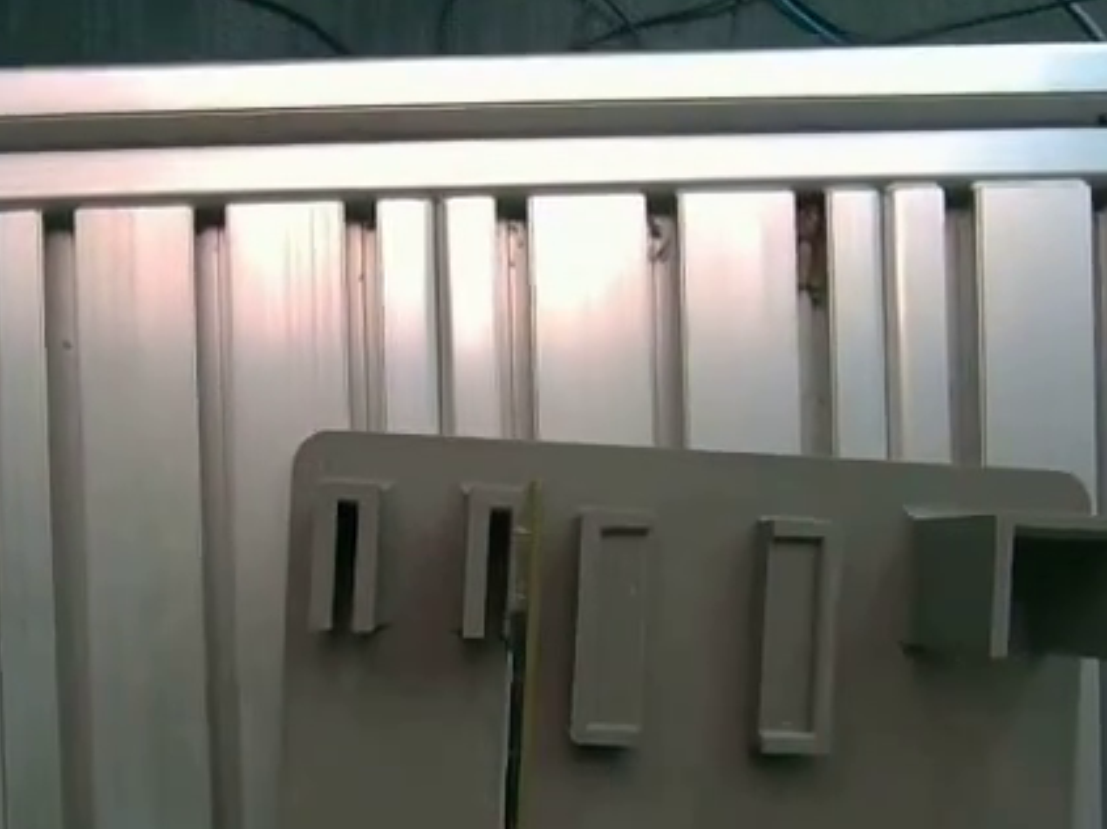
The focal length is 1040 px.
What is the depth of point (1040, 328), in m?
0.274
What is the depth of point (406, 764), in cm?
26.5
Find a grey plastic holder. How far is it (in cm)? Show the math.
Position in the image: (747, 764)
Endpoints: (285, 734), (1071, 778)
Span in the image = sqrt((1071 - 285)^2 + (778 - 734)^2) = 787 px
True span: about 20.5 cm
Distance = focal length * true span / span in the image = 1040 * 20.5 / 787 = 27.1 cm
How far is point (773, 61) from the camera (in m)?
0.270
